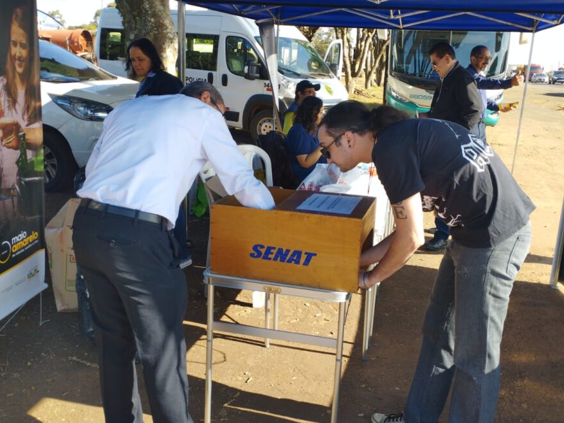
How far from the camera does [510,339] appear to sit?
3.63m

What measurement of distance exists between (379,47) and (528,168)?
16500 mm

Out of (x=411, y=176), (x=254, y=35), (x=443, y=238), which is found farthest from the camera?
(x=254, y=35)

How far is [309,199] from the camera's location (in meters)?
2.56

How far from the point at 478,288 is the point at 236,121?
30.8 ft

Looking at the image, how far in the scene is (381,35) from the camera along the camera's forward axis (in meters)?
13.5

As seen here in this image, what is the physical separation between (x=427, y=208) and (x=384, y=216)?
1.59 meters

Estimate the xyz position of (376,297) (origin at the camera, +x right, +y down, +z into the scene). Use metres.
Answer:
(0.73, 0.66, 4.22)

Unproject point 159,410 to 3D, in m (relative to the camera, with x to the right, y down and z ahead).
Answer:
(-0.49, 0.79, 2.22)

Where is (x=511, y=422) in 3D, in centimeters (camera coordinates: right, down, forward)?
(118, 108, 280)

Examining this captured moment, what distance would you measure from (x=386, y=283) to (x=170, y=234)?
9.11 ft

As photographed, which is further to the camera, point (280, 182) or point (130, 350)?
point (280, 182)

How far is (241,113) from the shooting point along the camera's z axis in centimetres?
1098

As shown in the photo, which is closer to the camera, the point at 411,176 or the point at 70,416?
the point at 411,176

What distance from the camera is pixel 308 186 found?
141 inches

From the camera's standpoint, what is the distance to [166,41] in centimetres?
692

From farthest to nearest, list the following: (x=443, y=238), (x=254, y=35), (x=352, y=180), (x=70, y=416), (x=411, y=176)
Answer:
(x=254, y=35), (x=443, y=238), (x=352, y=180), (x=70, y=416), (x=411, y=176)

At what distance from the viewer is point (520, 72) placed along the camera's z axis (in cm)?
585

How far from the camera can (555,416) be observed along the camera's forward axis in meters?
2.86

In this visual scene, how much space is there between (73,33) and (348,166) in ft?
56.2

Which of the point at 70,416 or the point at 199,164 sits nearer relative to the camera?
the point at 199,164

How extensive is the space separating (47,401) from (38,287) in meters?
0.88

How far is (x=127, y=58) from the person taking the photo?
4552mm
